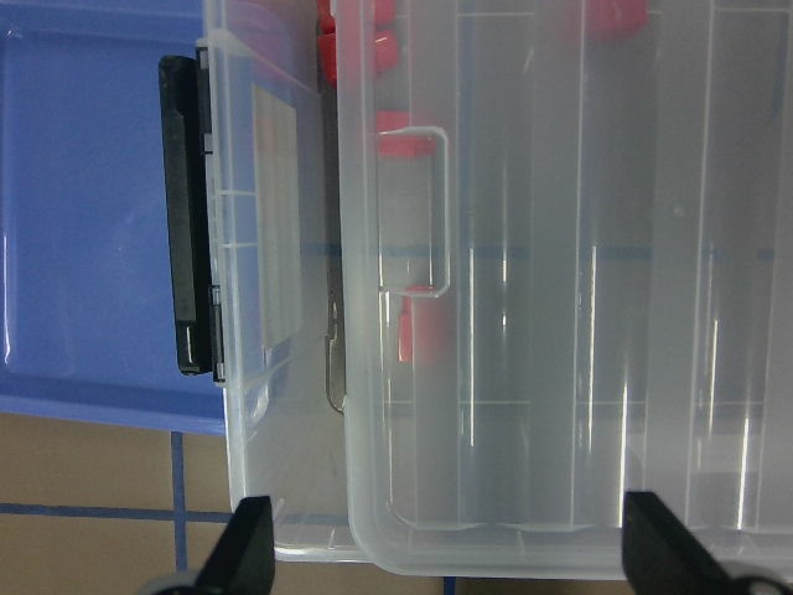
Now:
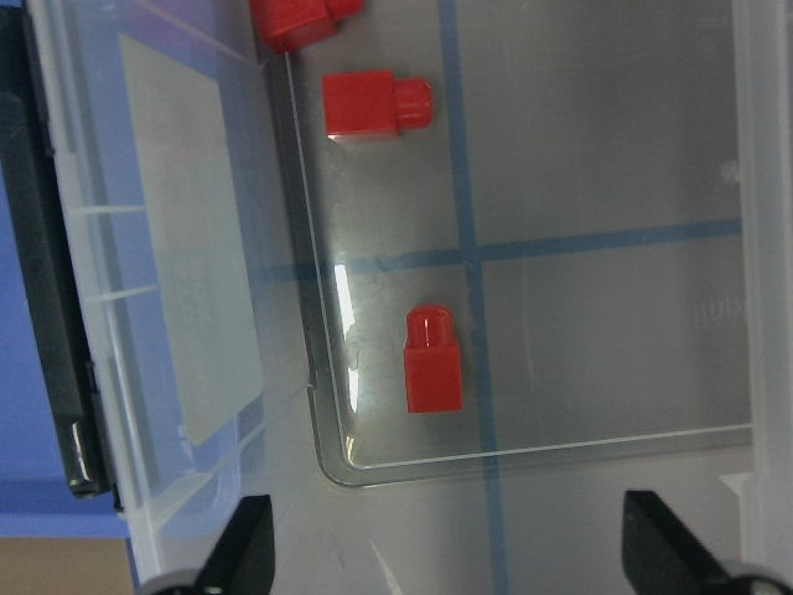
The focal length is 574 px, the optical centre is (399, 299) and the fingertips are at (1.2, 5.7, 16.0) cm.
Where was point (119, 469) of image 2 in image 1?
[225, 354]
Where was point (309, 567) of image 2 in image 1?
[310, 473]
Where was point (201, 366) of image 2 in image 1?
[272, 301]
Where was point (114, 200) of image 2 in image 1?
[240, 187]
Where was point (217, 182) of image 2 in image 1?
[289, 180]
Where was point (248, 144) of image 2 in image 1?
[308, 153]
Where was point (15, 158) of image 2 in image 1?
[172, 152]
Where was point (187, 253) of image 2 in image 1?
[271, 226]
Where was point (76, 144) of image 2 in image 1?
[224, 150]
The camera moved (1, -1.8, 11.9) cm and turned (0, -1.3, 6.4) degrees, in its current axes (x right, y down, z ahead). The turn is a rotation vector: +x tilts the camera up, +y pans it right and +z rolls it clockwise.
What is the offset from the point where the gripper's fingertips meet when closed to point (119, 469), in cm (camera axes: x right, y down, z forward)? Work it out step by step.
Match in image 1: (225, 354)
Lens distortion: small
Corrected for the turn = (225, 354) rotated by (0, 1.3, -6.4) degrees = (246, 372)
Disparity in x = 246 − 119 = 127 px
Pixels from centre = 246 − 399 = -153 px
Depth = (focal length × move right − pixels from centre × move ahead) ÷ disparity = (574 × 1 − (-153) × 11.9) ÷ 127 = (574 − (-1820.7)) ÷ 127 = 2394.7 ÷ 127 = 18.9 cm
Right of the camera = (x − centre x) × depth ÷ focal length = (119 − 399) × 18.9 ÷ 574 = -9.2 cm
Down from the camera = (y − centre y) × depth ÷ focal length = (469 − 299) × 18.9 ÷ 574 = 5.6 cm
Offset = (right, down, depth) − fingertips = (-9.2, 5.6, 18.9) − (1.2, 5.7, 16.0) = (-10.4, -0.1, 2.9) cm
Between the fingers? no
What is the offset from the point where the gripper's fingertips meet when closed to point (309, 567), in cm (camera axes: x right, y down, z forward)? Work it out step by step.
Match in image 1: (310, 473)
Lens distortion: small
Corrected for the turn = (310, 473) rotated by (0, 1.3, -6.4) degrees = (343, 481)
Disparity in y = 481 − 567 = -86 px
Pixels from centre = 481 − 299 = 182 px
Depth = (focal length × move down − pixels from centre × move ahead) ÷ disparity = (574 × (-1.8) − 182 × 11.9) ÷ (-86) = (-1033.2 − 2165.8) ÷ (-86) = -3199 ÷ (-86) = 37.2 cm
Right of the camera = (x − centre x) × depth ÷ focal length = (309 − 399) × 37.2 ÷ 574 = -5.8 cm
Down from the camera = (y − centre y) × depth ÷ focal length = (567 − 299) × 37.2 ÷ 574 = 17.4 cm
Offset = (right, down, depth) − fingertips = (-5.8, 17.4, 37.2) − (1.2, 5.7, 16.0) = (-7.0, 11.7, 21.2) cm
Between the fingers? no
